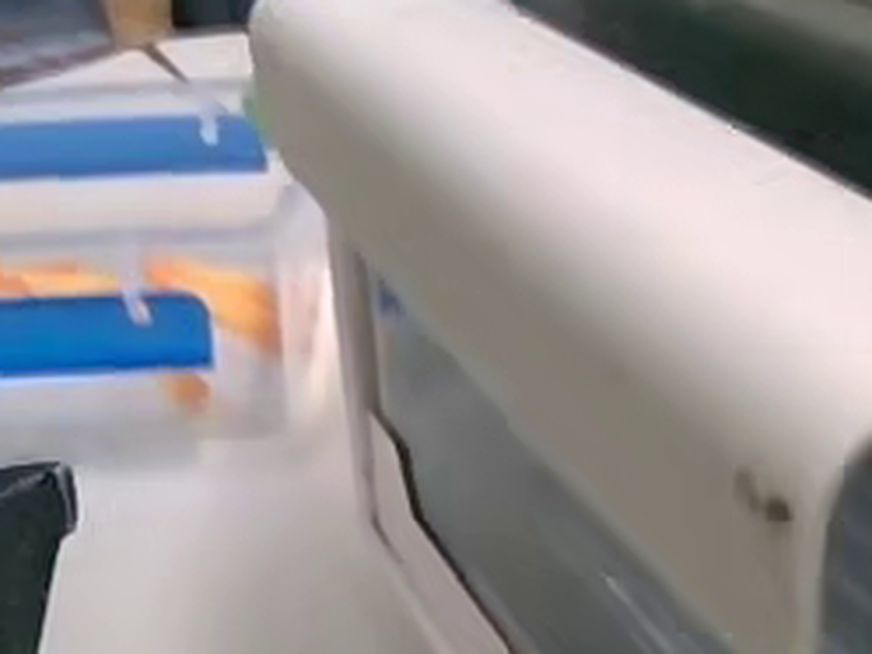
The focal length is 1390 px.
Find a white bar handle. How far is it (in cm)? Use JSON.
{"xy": [649, 292], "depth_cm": 9.7}
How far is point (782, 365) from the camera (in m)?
0.084
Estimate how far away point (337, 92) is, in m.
0.154
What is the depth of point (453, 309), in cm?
13.3
